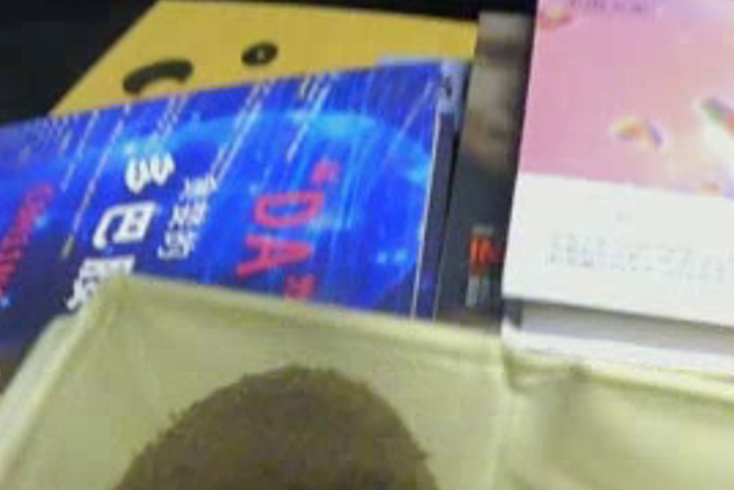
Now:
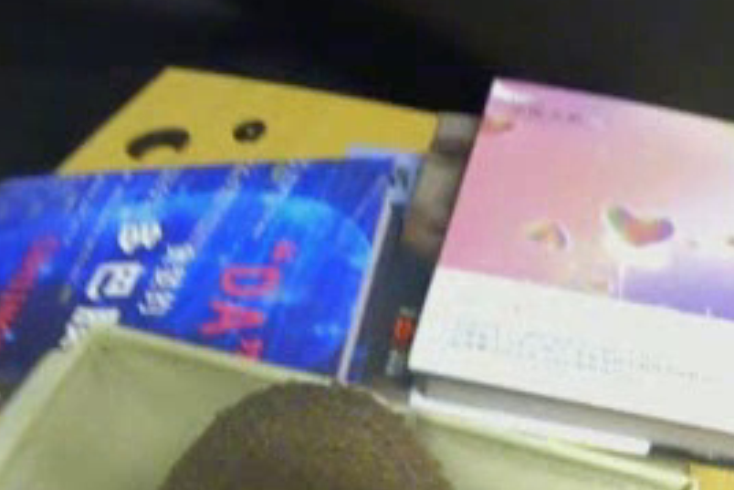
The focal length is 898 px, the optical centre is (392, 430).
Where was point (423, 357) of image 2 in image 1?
[516, 280]
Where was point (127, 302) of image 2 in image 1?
[143, 247]
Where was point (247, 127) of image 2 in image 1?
[258, 50]
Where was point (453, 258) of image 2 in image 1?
[535, 163]
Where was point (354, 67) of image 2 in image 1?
out of view
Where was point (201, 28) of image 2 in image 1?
out of view
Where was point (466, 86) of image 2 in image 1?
out of view
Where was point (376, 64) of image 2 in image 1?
out of view
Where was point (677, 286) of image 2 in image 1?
out of view
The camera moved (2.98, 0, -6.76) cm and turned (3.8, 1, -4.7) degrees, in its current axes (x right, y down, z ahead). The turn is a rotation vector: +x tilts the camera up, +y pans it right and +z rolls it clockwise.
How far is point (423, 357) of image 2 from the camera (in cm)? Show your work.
In image 1: (516, 280)
Lens distortion: too large to triangulate
Estimated depth ≈ 36.2 cm
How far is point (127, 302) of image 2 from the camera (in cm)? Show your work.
In image 1: (143, 247)
Lens distortion: too large to triangulate
Estimated depth ≈ 43.6 cm
